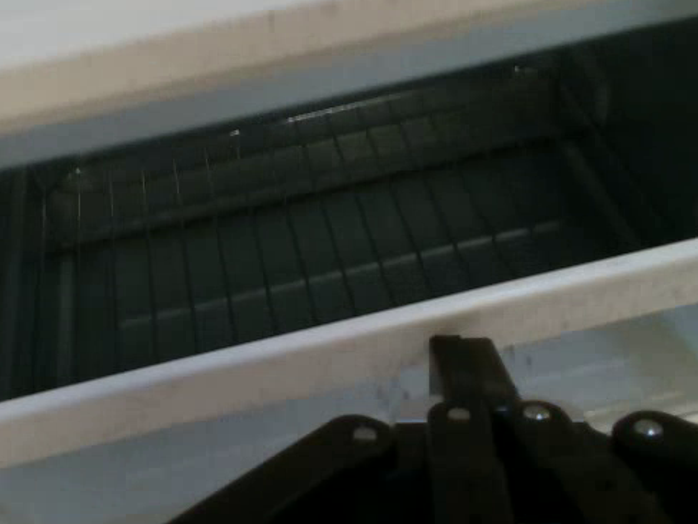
is the camera less than 200 millimeters away from the spot at column 547, row 229
(1) No (2) Yes

1

Report the depth value at the spot at column 313, row 69.
(1) 344 millimeters (2) 244 millimeters

2

distance from camera to the spot at column 605, row 35?
(1) 473 millimeters (2) 259 millimeters

2

So how far is the spot at column 308, row 228 from the spot at column 605, row 35?
(1) 494 millimeters (2) 105 millimeters (3) 295 millimeters (4) 176 millimeters

3

How far away does the spot at column 193, row 289 sit from the point where this was shot?
(1) 503 millimeters (2) 249 millimeters (3) 123 millimeters (4) 1018 millimeters

1

If I'm looking through this camera, how far away is the spot at column 155, row 279?
(1) 512 millimeters (2) 239 millimeters

1

Distance between the spot at column 186, row 181 and the spot at column 193, row 289 please
(1) 336 millimeters (2) 180 millimeters (3) 97 millimeters

3

Measure the straight-line distance from the spot at column 547, row 229 to the spot at column 155, row 279.
(1) 114 millimeters (2) 231 millimeters (3) 56 millimeters (4) 28 millimeters

2

